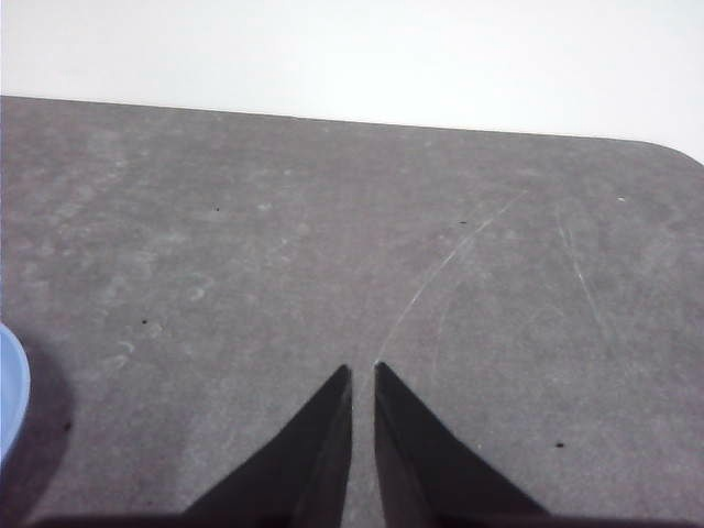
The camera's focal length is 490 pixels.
For the TCP to aim directly at the blue plate at (x=10, y=399), the required in-plane correction is 0.168 m to the left and 0.075 m down.
Measured from the camera, the blue plate at (x=10, y=399) is 0.237 m away.
